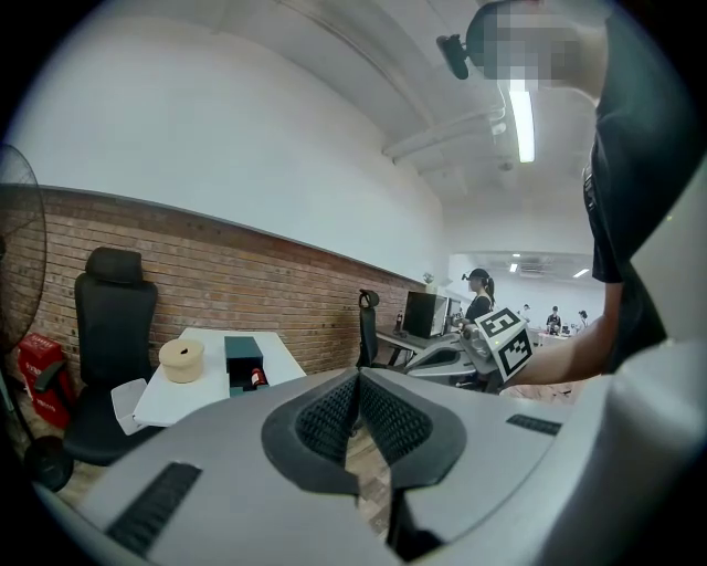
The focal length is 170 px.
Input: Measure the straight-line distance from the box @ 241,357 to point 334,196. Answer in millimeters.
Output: About 1311 mm apart.
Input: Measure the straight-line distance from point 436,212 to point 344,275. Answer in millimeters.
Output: About 2297 mm apart.
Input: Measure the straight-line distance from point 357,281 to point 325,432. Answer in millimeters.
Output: About 1679 mm apart.
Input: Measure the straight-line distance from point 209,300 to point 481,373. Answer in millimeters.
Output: About 1322 mm apart.
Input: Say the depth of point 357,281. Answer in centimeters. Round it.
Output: Looks like 174 cm.
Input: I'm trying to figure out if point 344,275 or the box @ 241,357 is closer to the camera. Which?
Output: Closer: the box @ 241,357
